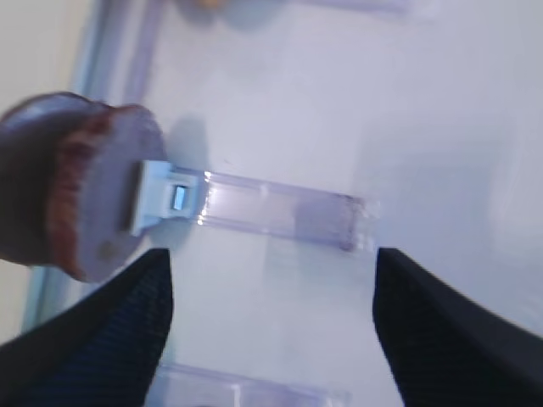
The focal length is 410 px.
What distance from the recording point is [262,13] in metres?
0.256

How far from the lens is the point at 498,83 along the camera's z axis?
0.793ft

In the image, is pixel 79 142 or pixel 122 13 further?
pixel 122 13

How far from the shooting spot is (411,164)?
9.77 inches

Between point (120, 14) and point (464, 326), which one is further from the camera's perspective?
point (120, 14)

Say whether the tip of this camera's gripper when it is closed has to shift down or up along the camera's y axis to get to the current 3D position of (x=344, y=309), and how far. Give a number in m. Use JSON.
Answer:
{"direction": "down", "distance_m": 0.048}

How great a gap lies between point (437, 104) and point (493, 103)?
31mm

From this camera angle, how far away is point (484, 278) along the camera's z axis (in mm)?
247

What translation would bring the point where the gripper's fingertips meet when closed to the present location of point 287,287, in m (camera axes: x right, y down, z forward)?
(0.009, 0.036, 0.136)

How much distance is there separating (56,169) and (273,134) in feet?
0.413

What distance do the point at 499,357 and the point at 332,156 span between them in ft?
0.633

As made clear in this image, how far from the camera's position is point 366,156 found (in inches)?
9.87

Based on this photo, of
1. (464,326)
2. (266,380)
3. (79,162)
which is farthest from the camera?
(266,380)

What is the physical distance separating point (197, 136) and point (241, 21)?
3.00 inches

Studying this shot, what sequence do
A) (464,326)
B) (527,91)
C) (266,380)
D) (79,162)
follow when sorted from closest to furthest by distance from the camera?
(464,326), (79,162), (527,91), (266,380)

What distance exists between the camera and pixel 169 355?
267 millimetres

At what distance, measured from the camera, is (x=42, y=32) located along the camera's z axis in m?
0.272

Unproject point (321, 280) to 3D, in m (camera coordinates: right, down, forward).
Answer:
(0.030, 0.055, 0.256)

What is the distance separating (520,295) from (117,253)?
22.9 cm

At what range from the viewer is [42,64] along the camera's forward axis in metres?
0.272

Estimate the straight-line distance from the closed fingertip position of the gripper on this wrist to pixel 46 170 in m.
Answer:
0.117

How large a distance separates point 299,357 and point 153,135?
0.161 metres

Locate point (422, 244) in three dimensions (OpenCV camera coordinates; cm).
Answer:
(8.9, 3.2, 24.9)

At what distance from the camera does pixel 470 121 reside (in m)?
0.244

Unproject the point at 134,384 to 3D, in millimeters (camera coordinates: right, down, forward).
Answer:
(-31, 44, 94)

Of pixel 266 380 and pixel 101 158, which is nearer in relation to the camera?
pixel 101 158

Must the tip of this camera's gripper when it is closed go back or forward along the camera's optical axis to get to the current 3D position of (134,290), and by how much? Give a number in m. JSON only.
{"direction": "back", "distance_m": 0.030}
